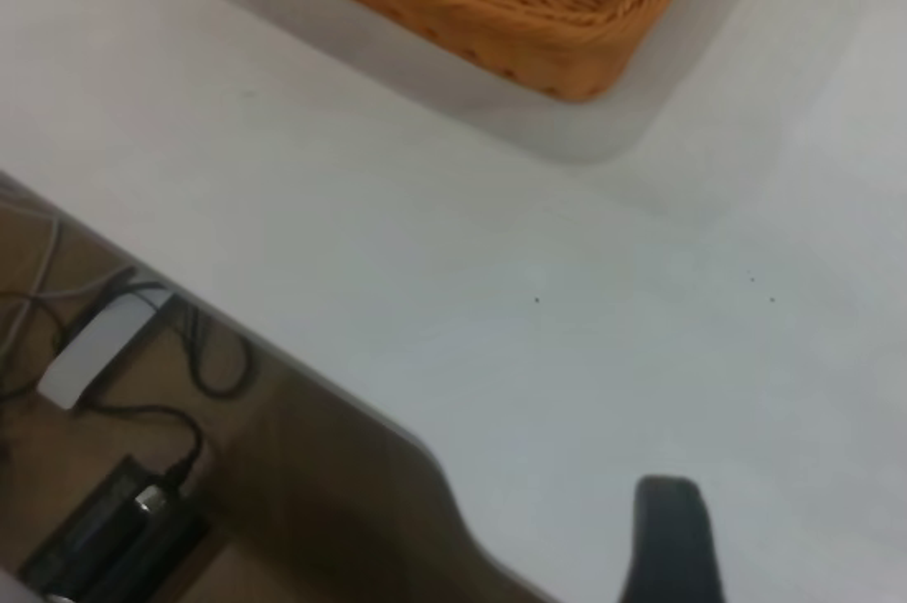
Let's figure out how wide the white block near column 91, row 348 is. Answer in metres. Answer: It's about 0.060 m across.
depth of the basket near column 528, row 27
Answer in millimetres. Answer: 422 mm or so.
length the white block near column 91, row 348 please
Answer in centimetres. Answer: It's about 18.1 cm long.
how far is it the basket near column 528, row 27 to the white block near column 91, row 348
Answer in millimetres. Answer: Roughly 1074 mm.
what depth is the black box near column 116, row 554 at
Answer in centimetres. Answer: It's about 117.0 cm away.
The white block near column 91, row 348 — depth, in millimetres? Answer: Approximately 1320 mm.
